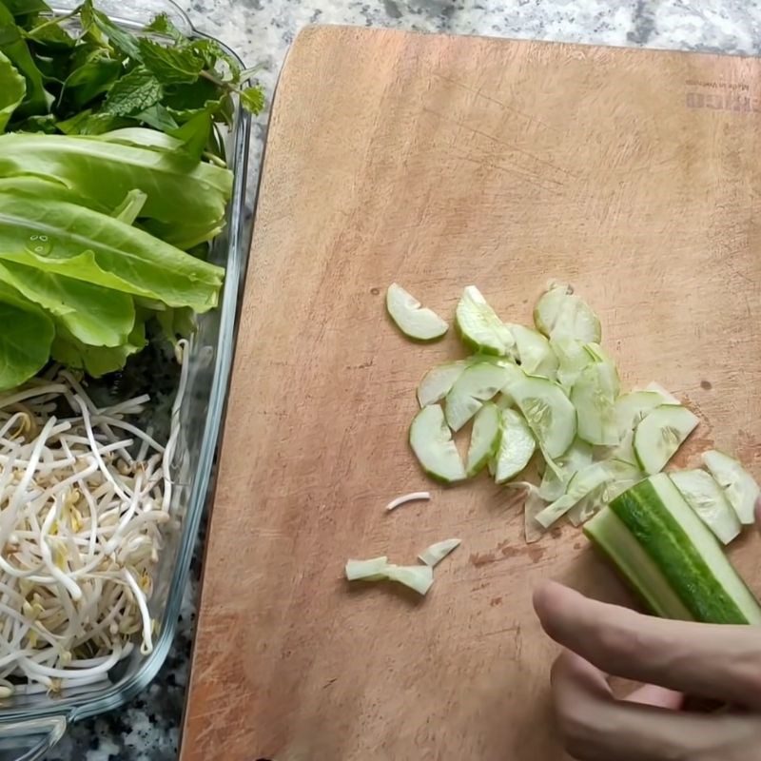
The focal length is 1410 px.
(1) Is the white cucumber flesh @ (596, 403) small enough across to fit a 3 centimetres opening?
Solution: yes
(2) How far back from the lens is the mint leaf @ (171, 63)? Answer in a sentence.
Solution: It's 57.3 centimetres away.
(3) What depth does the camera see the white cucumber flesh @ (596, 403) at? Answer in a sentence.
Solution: I'd estimate 60.1 centimetres.
